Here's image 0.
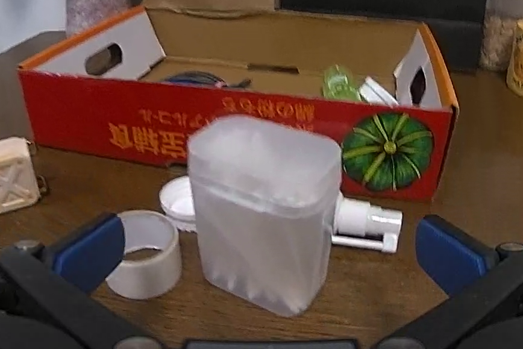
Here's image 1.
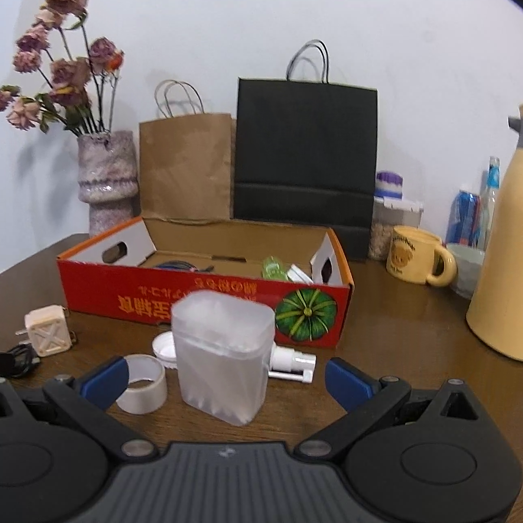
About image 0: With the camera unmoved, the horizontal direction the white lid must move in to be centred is right.
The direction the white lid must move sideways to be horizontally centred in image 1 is right.
